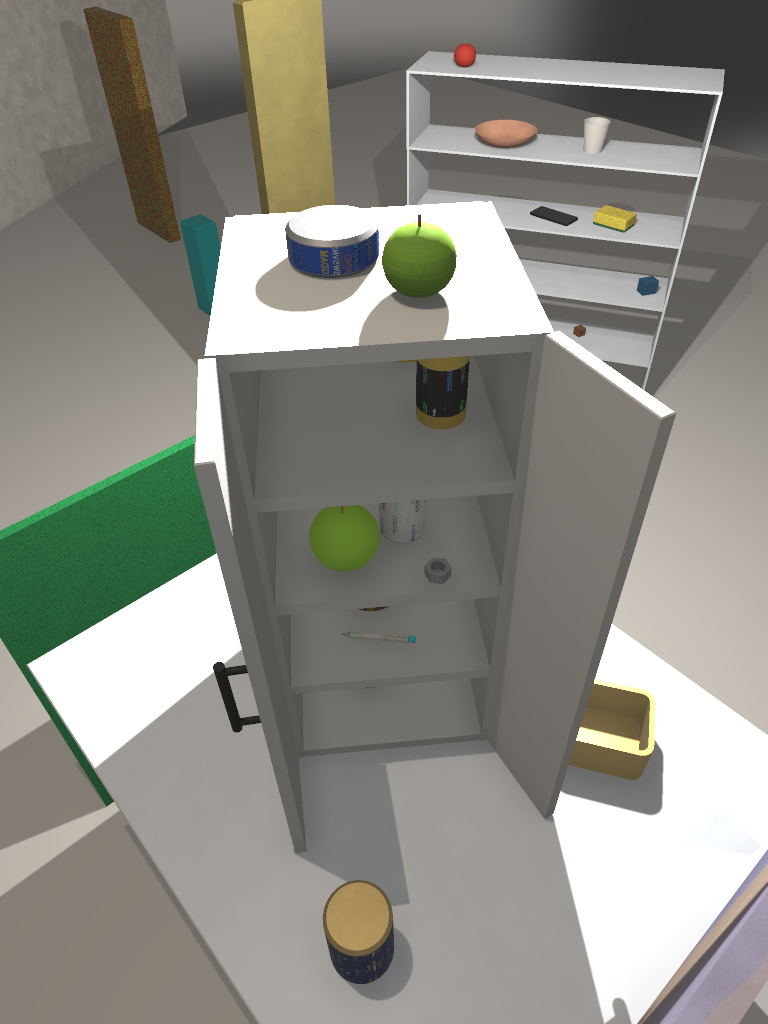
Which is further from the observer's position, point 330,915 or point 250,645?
point 330,915

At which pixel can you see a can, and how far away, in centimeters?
[332, 241], 65.3 centimeters

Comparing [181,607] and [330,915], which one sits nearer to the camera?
[330,915]

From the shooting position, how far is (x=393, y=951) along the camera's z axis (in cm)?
84.8

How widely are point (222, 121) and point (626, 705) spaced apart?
17.306ft

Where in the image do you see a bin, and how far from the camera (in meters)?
(618, 726), 1.055 meters

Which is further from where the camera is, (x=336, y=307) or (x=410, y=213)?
(x=410, y=213)

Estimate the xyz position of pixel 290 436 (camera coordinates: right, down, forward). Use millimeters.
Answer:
(-95, -77, 766)

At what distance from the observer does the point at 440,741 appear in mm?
1041

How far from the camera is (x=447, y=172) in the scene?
4.398 meters

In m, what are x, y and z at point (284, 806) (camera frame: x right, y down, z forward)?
(-0.112, 0.333, 0.848)

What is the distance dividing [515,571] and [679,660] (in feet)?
4.417

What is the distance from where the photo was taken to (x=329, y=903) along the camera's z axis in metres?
0.797

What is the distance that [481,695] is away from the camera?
1.009 m

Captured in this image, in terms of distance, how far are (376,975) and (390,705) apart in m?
0.340

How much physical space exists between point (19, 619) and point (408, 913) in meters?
0.797

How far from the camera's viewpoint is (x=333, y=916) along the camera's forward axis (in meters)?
0.787

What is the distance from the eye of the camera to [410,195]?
242.4 cm

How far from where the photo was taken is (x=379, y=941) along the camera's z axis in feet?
2.527
